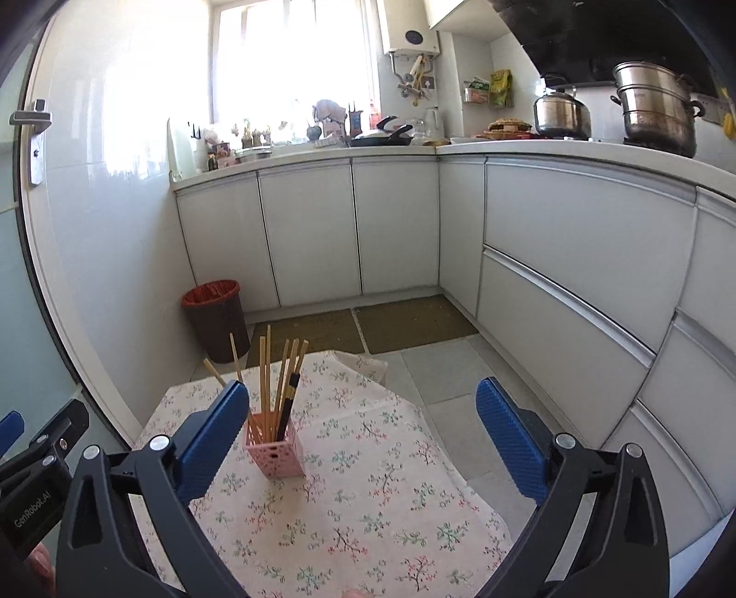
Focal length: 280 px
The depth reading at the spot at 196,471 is 0.06 m.
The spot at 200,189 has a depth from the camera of 1.01 m.
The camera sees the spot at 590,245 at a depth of 0.48 m.
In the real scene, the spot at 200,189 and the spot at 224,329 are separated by 0.61 m, point to point.
